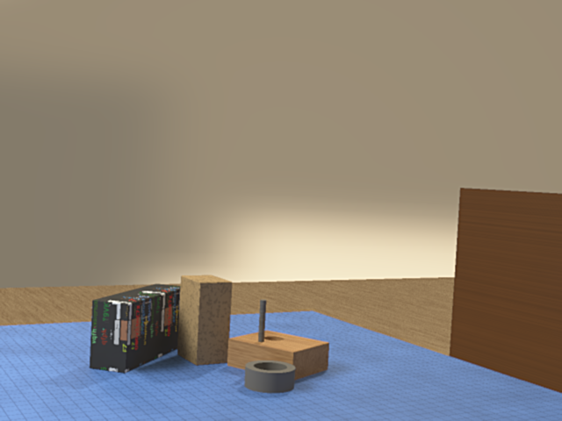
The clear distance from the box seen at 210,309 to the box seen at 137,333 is 1.0 cm.
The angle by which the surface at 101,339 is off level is 90 deg.
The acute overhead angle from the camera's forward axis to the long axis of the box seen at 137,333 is 17 deg.
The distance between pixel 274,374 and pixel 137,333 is 15.1 cm.
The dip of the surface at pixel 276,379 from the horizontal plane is 90 deg.
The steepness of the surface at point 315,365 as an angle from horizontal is 90 deg.
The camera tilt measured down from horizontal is 3 deg.
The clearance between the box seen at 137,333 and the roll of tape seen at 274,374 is 11.5 cm.
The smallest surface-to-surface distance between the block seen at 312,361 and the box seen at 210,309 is 0.6 cm.
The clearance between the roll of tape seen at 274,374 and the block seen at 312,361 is 0.7 cm.
